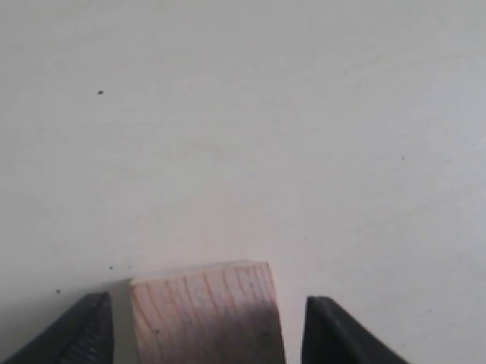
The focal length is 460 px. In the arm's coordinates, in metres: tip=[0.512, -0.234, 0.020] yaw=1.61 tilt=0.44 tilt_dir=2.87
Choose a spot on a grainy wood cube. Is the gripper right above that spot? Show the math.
Grainy wood cube: pixel (209, 330)
Spot straight below the gripper: (215, 329)
Gap right in the image ≈ -0.003 m
Gap up in the image ≈ 0.002 m
Image right, in the arm's axes = (cos(yaw), sin(yaw)) = (cos(1.61), sin(1.61)) = (-0.039, 0.999)
Image up, in the arm's axes = (-sin(yaw), cos(yaw)) = (-0.999, -0.039)
Move = gap right × image right + gap up × image up = -0.003 × (-0.039, 0.999) + 0.002 × (-0.999, -0.039) = (-0.002, -0.003) m
Target = tip + move = (0.512, -0.234) + (-0.002, -0.003) = (0.510, -0.237) m
Length of the move = √((-0.002)² + (-0.003)²) = 0.004 m
Lined up (within 0.02 m)? 0.004 < 0.02, so yes
